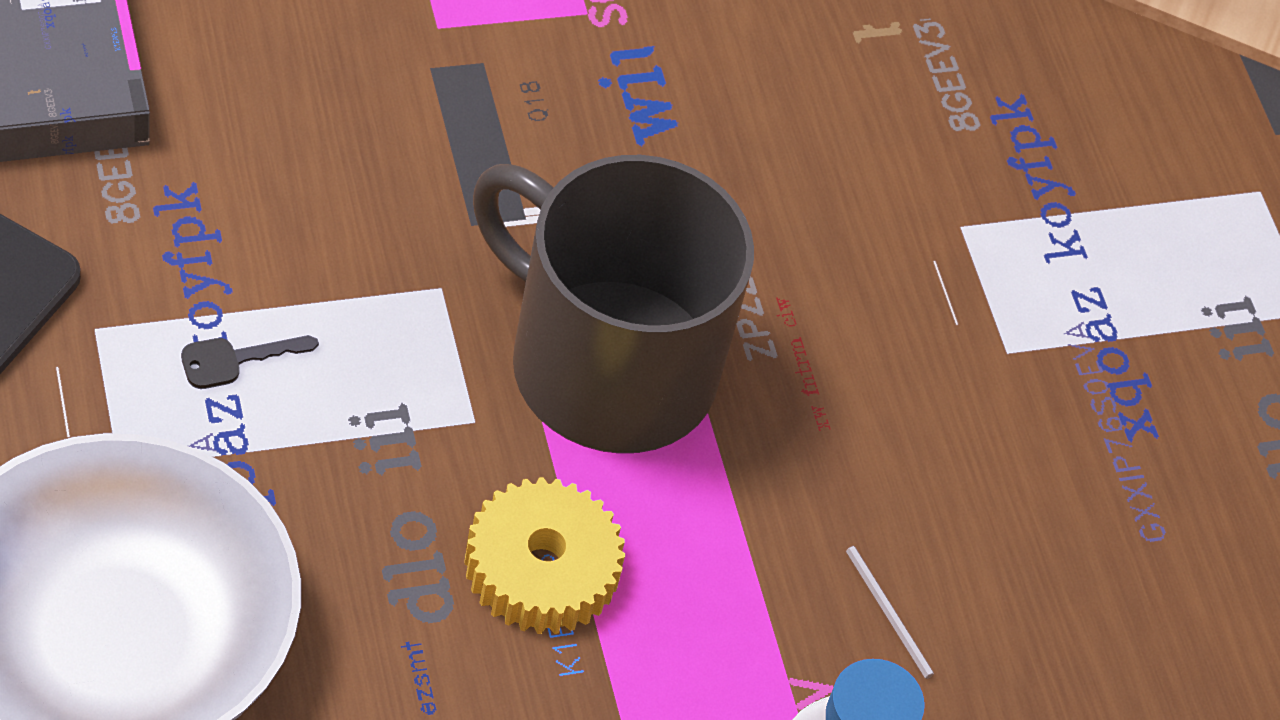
The width of the mug @ (630, 271) is 4 in.
The physical width of the gear @ (533, 578) comes out to 2 in.
The distance between the lens and the gear @ (533, 578) is 43 in.
The driver bit @ (890, 612) appears at a camera distance of 45 in.
